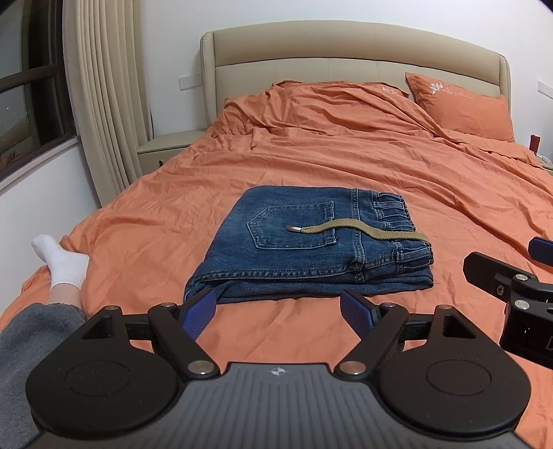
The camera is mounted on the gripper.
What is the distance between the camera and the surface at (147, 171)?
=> 55.2 inches.
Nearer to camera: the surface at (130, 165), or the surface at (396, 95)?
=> The surface at (396, 95).
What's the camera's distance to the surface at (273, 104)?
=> 41.7 inches.
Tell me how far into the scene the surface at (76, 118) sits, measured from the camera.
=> 36.8 inches.
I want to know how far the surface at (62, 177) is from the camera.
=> 37.5 inches.
